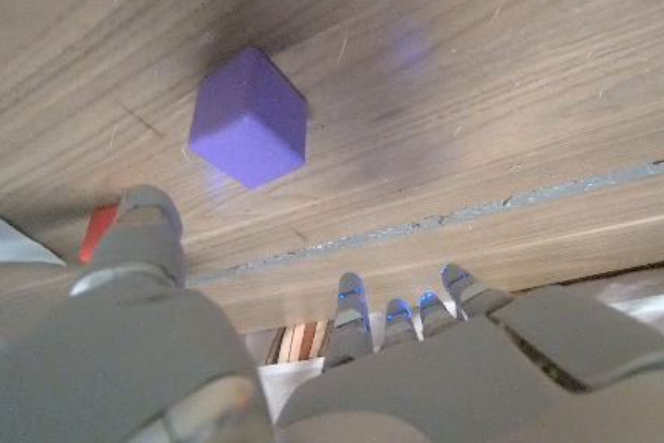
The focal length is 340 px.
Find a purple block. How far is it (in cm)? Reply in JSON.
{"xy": [250, 111], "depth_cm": 15.1}
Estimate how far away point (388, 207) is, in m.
0.30
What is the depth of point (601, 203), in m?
0.30
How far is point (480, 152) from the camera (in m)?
0.24
